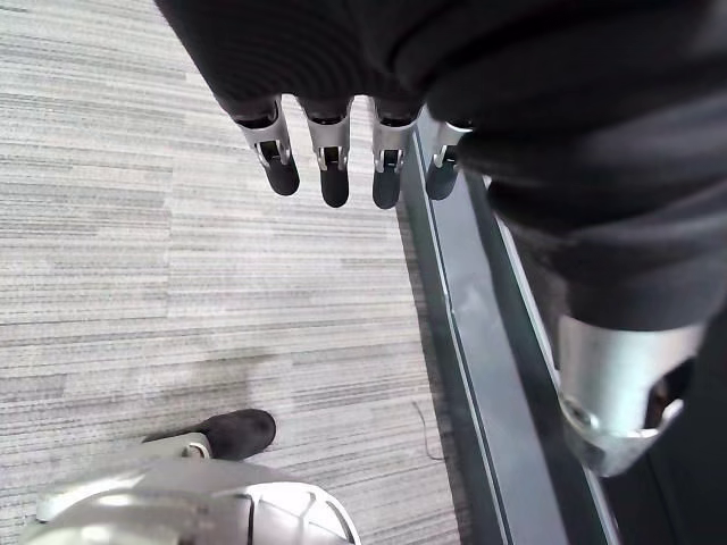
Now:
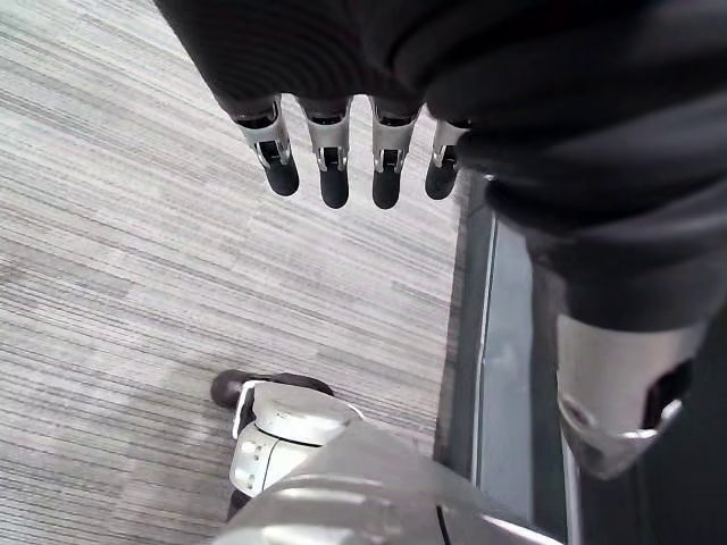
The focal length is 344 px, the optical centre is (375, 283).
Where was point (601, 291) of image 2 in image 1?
on the gripper
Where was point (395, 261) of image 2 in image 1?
[337, 238]
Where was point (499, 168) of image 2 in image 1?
on the gripper
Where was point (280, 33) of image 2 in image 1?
on the gripper
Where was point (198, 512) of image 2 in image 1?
out of view
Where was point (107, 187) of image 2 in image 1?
out of view
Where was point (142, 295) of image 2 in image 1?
[83, 381]
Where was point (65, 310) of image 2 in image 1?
[9, 429]
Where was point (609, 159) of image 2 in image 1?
on the gripper
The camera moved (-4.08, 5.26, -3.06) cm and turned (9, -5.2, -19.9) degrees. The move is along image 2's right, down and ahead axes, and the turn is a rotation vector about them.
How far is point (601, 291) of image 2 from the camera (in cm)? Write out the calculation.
Same point in image 1: it moves with the camera, so can't triangulate
Depth ≈ 6.5 cm
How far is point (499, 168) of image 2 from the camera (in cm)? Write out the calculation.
Same point in image 1: it moves with the camera, so can't triangulate
Depth ≈ 6.5 cm
